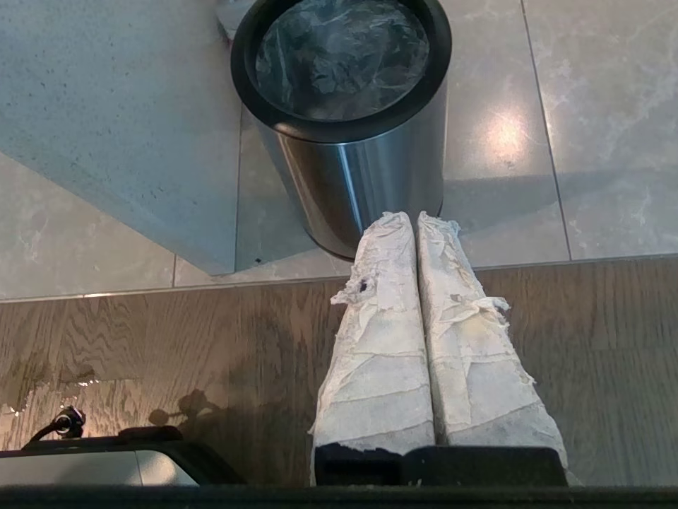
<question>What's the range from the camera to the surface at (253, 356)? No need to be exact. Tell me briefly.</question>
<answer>69 centimetres from the camera.</answer>
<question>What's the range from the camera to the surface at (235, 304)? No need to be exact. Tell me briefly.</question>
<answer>71 centimetres from the camera.</answer>
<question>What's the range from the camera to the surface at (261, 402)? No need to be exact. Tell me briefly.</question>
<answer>66 centimetres from the camera.</answer>
